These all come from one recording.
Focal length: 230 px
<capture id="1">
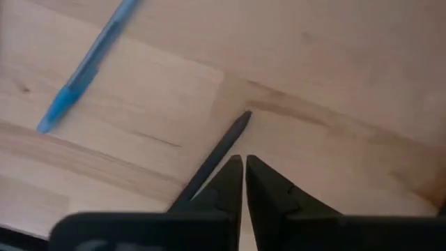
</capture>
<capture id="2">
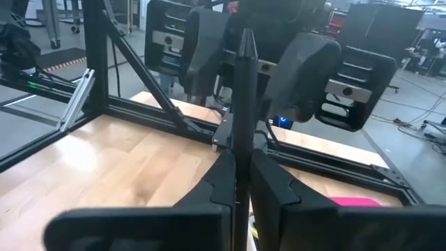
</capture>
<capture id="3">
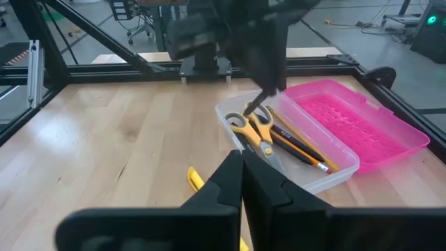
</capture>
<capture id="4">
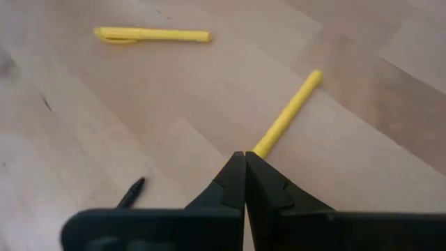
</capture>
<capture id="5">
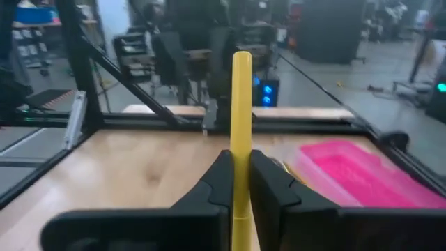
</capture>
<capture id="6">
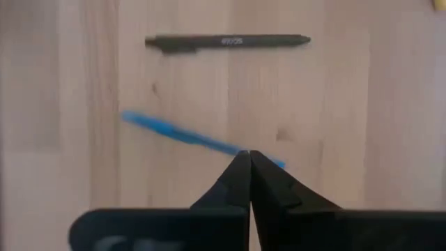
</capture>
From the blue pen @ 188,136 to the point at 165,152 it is 2.4 cm.
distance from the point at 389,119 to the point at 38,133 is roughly 32.2 cm
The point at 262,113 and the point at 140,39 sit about 12.4 cm from each other.
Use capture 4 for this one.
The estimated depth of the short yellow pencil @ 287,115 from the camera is 18.3 cm.
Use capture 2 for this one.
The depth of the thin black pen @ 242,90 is 9.1 cm.
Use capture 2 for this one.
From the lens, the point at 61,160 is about 39.5 cm away.
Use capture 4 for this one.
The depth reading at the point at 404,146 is 16.2 cm.
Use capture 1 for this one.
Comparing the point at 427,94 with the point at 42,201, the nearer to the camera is the point at 427,94.
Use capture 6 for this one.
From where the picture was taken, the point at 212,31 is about 19.8 cm away.
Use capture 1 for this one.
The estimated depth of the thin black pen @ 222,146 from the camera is 17.6 cm.
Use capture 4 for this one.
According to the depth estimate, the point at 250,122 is 19.6 cm from the camera.
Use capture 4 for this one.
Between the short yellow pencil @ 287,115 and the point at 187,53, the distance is 11.6 cm.
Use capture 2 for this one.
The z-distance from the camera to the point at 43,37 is 342.7 cm.
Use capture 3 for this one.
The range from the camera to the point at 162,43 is 173.1 cm.
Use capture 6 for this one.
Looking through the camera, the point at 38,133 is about 17.9 cm away.
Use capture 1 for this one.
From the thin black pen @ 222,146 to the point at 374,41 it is 13.4 cm.
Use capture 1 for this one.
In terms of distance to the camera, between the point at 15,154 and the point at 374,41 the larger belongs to the point at 15,154.
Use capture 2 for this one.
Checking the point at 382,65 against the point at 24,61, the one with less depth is the point at 382,65.
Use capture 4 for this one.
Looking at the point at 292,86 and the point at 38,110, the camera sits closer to the point at 292,86.
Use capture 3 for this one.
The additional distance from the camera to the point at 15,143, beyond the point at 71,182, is 6.9 cm.
